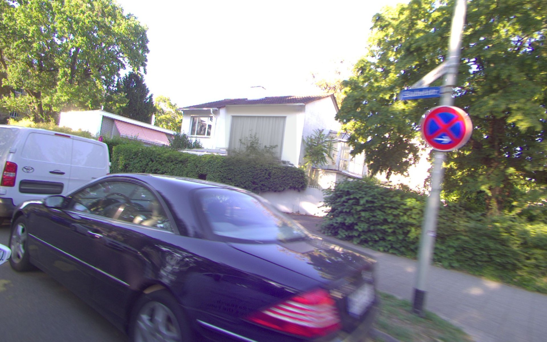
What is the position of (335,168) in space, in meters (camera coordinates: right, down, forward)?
(3.97, -0.65, 18.44)

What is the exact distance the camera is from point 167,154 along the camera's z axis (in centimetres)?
1566

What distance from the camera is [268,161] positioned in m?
14.9

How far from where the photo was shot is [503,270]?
674 centimetres

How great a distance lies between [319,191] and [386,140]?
247 inches

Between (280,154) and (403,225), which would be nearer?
(403,225)

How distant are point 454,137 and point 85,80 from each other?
4527cm

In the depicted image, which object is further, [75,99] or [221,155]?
[75,99]

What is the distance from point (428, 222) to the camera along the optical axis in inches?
319

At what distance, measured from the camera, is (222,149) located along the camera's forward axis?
18.7 m

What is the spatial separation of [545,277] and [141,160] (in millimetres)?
17433

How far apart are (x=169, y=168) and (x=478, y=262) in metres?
14.0

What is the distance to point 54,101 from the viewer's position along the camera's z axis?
110 feet

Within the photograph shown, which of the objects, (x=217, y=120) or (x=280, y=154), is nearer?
(x=280, y=154)

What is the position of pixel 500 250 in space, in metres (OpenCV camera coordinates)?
(5.42, 1.67, 6.75)

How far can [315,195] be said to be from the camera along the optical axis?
1577cm

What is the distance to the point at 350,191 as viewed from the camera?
9225 millimetres

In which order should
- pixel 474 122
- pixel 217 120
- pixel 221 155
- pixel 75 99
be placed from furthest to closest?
pixel 75 99, pixel 217 120, pixel 221 155, pixel 474 122

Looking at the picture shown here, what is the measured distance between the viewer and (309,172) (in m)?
18.5

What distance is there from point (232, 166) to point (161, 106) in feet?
183

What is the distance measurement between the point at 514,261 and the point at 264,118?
49.6ft

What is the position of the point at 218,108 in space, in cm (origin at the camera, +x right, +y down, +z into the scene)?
(-387, -469, 1953)

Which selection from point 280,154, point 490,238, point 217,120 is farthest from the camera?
point 217,120
